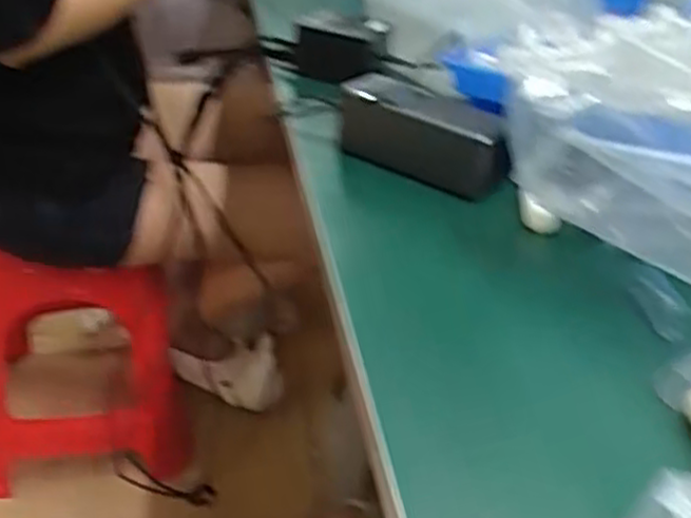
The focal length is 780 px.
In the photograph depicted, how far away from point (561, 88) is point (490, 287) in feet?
0.584

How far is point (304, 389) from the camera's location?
4.257 feet

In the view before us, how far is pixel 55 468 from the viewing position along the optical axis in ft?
3.975

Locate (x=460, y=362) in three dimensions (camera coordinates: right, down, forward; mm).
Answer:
(92, 83, 616)

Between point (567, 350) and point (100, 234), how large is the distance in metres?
0.696

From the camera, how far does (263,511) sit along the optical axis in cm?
127.3

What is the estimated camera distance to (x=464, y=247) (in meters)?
0.564

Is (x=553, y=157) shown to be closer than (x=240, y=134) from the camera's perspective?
Yes

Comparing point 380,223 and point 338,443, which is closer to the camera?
point 380,223

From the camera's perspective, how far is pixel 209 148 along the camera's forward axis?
0.991m

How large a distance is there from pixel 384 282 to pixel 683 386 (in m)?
0.251

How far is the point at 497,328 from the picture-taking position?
59.7cm

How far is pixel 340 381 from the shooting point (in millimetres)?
1284

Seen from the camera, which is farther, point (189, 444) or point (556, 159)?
point (189, 444)

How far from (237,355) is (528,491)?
750mm

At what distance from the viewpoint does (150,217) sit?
979mm

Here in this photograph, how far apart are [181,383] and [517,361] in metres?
0.807

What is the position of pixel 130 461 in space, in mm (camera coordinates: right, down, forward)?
(-321, 304, 1170)

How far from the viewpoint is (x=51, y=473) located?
1210 mm

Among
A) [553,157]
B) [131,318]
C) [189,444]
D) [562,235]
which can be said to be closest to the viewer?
[553,157]

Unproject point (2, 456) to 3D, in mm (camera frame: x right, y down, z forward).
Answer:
(-515, 298, 1185)

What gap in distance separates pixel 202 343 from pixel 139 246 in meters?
0.287

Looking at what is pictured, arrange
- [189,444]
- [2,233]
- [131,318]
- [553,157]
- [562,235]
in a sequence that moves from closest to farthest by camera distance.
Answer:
[553,157]
[562,235]
[2,233]
[131,318]
[189,444]
